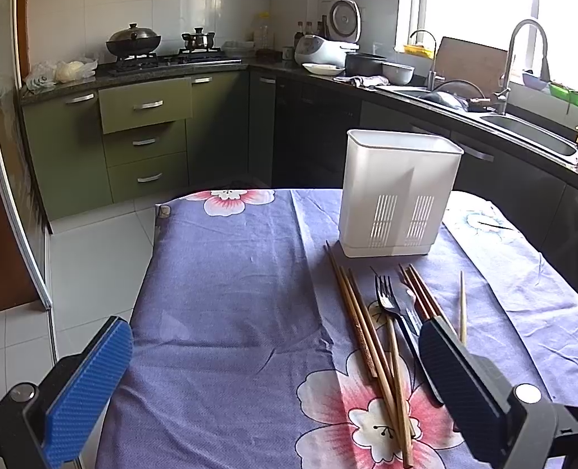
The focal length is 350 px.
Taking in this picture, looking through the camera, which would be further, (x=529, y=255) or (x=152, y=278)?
(x=529, y=255)

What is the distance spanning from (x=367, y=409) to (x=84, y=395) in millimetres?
259

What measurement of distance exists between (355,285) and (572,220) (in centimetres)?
75.5

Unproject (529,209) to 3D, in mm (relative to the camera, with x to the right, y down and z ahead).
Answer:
(691, -65, 817)

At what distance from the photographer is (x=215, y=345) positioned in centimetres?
32.8

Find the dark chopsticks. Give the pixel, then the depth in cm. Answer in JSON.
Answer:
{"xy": [423, 297], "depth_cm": 39.8}

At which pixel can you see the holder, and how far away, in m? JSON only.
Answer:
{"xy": [398, 194], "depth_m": 0.410}

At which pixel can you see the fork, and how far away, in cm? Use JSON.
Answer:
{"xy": [389, 306], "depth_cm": 37.9}

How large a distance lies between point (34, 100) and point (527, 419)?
187.7 centimetres

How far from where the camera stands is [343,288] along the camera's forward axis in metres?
0.40

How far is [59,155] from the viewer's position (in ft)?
4.80

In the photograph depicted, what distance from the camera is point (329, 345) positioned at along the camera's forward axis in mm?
334

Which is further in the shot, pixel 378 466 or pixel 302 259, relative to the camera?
pixel 302 259

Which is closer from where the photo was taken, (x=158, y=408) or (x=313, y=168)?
(x=158, y=408)

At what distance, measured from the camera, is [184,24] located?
195.5 cm

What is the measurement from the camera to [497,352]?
0.33m

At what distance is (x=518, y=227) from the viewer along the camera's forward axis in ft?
2.83

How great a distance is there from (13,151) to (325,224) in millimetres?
1397

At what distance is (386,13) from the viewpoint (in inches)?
62.30

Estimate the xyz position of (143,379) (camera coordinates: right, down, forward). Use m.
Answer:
(-0.133, 0.136, 0.281)
